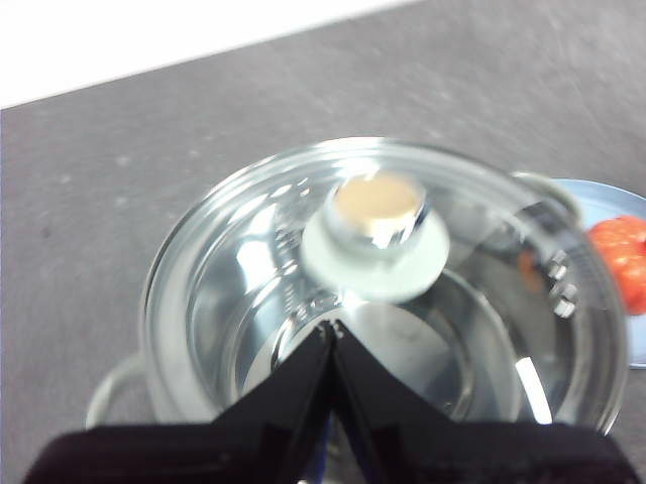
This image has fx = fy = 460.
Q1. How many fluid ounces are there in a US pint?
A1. 16 fluid ounces

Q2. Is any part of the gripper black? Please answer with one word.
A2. Yes

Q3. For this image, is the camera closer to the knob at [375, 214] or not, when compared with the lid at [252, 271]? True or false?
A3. True

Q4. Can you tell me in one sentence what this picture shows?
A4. A dark gripper reaches over a metal pot covered with a clear lid on a grey surface, with a red item on a light blue plate beside it.

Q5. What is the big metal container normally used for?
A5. Cooking food

